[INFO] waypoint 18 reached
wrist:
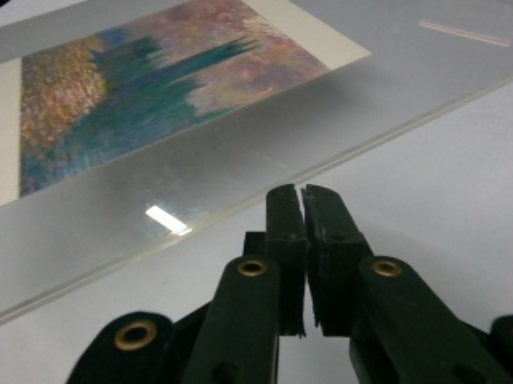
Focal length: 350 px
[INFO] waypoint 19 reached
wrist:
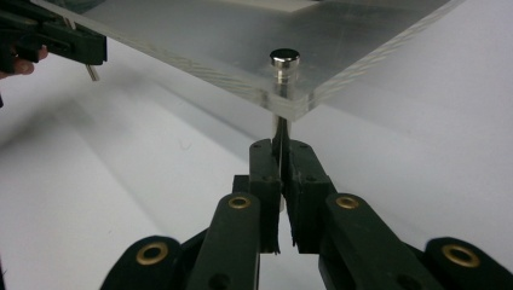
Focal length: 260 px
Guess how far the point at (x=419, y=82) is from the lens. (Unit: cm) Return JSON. {"answer_cm": 18.7}
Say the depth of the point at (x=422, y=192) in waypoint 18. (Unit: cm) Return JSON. {"answer_cm": 15.6}
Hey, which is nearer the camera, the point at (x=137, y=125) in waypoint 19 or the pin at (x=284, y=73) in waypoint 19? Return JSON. {"answer": "pin at (x=284, y=73) in waypoint 19"}
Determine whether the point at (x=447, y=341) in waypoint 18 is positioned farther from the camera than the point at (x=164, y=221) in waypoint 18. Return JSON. {"answer": false}
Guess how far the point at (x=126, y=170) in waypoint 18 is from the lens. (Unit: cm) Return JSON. {"answer_cm": 21.8}
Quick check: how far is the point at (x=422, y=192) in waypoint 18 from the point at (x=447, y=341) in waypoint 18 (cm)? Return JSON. {"answer_cm": 11.7}
